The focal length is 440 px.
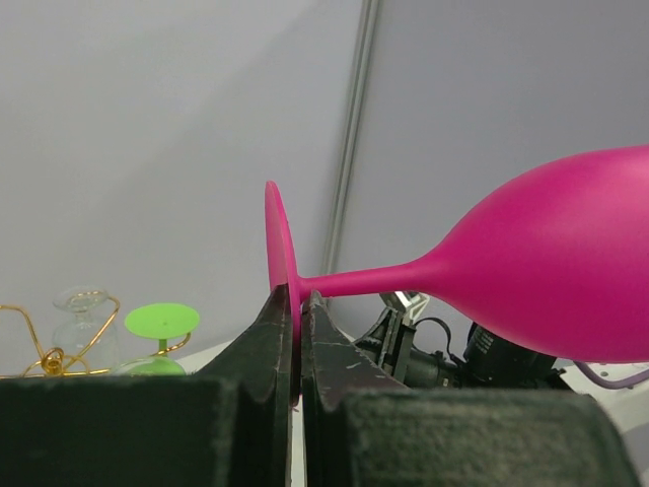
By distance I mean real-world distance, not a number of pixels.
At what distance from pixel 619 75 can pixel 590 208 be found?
0.748m

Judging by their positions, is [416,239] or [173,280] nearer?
[173,280]

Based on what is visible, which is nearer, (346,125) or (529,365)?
(529,365)

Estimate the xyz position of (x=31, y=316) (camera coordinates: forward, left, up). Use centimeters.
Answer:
(68.8, 48.4, -12.0)

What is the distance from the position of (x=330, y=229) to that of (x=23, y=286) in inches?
28.44

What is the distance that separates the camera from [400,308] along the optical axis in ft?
1.502

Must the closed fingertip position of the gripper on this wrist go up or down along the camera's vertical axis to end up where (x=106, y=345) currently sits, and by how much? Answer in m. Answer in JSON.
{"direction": "down", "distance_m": 0.093}

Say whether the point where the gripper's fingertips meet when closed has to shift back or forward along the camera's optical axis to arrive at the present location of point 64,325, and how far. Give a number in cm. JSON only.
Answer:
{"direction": "forward", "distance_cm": 32.0}

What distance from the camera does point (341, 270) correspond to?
120.7cm

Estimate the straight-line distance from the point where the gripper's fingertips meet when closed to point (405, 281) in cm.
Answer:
3.8

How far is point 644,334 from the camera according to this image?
141 millimetres

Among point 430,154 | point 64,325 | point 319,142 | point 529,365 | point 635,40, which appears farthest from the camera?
point 319,142

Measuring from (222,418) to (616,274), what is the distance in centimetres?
13.9

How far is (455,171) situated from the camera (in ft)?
3.088

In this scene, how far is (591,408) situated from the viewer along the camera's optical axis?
34mm

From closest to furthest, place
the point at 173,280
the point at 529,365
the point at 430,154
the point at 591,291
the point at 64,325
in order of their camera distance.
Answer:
the point at 591,291
the point at 529,365
the point at 64,325
the point at 173,280
the point at 430,154

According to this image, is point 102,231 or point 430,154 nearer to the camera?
point 102,231

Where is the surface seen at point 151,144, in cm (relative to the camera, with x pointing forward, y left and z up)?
(74.5, 30.2, 17.3)

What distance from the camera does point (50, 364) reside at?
1.223 ft

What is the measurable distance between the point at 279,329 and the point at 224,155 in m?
0.807

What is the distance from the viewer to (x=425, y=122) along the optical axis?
0.966 m

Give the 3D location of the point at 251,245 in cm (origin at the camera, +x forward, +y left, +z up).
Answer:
(99.8, 16.8, -0.3)

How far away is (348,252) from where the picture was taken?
1183 millimetres

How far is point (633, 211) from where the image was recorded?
0.440ft

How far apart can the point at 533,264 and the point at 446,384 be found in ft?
1.011

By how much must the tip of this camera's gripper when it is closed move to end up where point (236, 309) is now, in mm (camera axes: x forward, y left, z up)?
(884, 200, -138)

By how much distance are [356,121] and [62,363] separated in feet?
2.844
